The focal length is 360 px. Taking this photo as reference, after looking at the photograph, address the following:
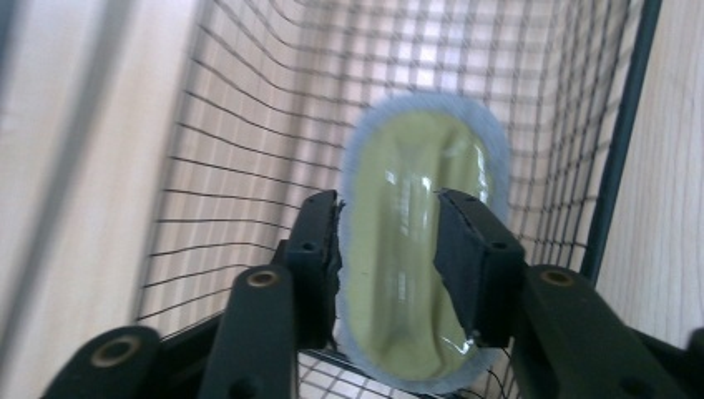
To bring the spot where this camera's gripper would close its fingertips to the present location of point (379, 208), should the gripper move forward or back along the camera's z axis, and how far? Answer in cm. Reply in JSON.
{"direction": "forward", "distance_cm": 3.9}

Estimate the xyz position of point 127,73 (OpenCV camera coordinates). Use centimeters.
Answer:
(-15.8, -8.8, 25.1)

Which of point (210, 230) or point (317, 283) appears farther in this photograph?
point (210, 230)

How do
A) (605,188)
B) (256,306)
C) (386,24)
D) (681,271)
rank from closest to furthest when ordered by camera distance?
(256,306) < (605,188) < (681,271) < (386,24)

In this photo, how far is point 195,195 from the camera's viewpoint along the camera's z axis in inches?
9.00

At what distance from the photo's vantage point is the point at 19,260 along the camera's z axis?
272 mm

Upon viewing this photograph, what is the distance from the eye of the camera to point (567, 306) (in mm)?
63

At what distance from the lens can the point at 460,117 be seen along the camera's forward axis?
6.08 inches

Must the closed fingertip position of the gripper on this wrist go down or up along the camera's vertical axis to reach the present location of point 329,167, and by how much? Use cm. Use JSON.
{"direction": "up", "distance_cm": 2.6}

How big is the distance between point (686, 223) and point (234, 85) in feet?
0.803

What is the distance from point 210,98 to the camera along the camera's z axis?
0.229 metres

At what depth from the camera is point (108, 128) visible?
253 mm

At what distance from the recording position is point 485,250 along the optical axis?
75 millimetres

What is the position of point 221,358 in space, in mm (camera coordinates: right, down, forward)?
(-19, 23, 53)

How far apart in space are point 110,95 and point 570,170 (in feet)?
0.967

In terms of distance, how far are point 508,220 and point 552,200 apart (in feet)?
0.072

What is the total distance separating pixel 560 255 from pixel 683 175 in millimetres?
62

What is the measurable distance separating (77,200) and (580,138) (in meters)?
0.321

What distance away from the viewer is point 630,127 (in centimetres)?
9.3

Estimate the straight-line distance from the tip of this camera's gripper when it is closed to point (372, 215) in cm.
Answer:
4.0

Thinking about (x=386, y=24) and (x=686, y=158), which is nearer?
(x=686, y=158)

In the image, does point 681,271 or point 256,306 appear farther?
point 681,271

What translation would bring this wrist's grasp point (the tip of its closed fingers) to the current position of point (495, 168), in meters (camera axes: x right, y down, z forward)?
(0.051, -0.021, 0.039)

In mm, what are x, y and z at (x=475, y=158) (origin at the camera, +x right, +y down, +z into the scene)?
(51, -17, 148)

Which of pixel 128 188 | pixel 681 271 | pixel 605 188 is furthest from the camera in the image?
pixel 128 188

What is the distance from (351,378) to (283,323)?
157 millimetres

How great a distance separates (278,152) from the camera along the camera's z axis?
214 millimetres
